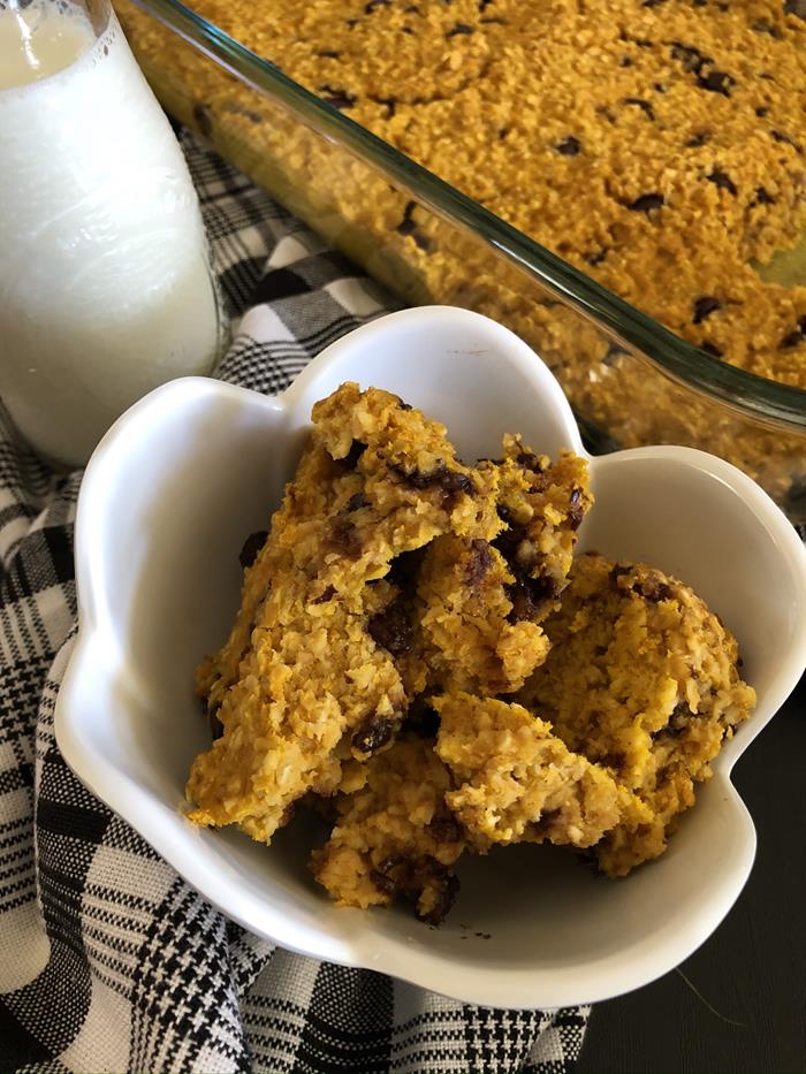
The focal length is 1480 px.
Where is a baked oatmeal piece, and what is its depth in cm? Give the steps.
Location: (326, 609)
Endpoints: (240, 823), (409, 409)
Span in pixels = √((409 − 240)² + (823 − 409)²) = 447 px
True span ≈ 7.8 cm
Depth = focal length × true span / span in pixels = 1480 × 7.8 / 447 = 25.8 cm
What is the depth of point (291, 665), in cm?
25.5
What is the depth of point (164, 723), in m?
0.277
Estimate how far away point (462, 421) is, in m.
0.306
